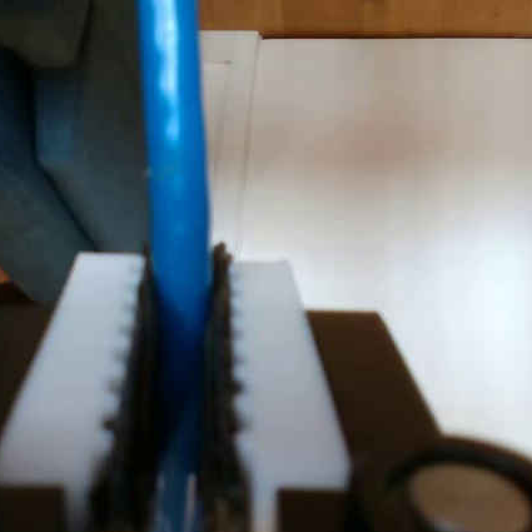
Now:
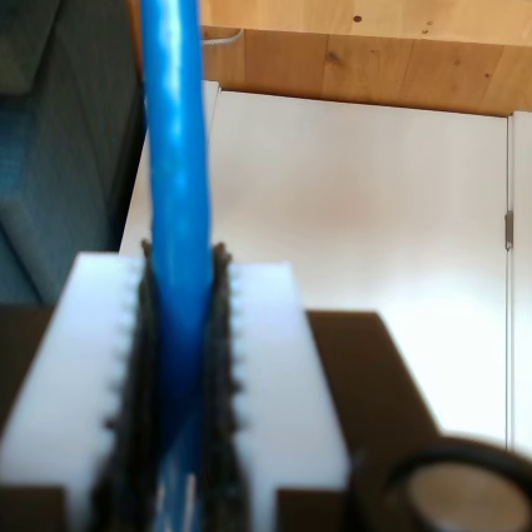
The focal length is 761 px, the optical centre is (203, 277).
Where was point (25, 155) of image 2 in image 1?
[75, 124]
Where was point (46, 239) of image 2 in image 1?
[102, 201]
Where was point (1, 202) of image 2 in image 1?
[57, 169]
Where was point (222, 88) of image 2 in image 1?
[262, 36]
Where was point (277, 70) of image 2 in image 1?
[315, 14]
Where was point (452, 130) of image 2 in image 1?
[497, 57]
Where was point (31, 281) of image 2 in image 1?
[92, 241]
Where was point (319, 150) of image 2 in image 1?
[363, 90]
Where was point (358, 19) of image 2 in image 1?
out of view
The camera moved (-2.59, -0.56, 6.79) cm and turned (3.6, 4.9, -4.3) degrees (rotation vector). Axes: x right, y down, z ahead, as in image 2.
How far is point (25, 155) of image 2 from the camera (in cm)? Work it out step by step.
In image 1: (75, 124)
Lens distortion: small
With the camera's turn undone = (75, 124) rotated by (-3.6, -4.9, 4.3) degrees = (19, 159)
Disparity in x = 19 - 25 = -6 px, too small to triangulate
Estimated depth ~ 114.0 cm
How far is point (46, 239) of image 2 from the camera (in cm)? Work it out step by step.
In image 1: (102, 201)
Lens distortion: small
With the camera's turn undone = (102, 201) rotated by (-3.6, -4.9, 4.3) degrees = (40, 238)
Disparity in x = 40 - 46 = -6 px, too small to triangulate
Estimated depth ~ 126.7 cm
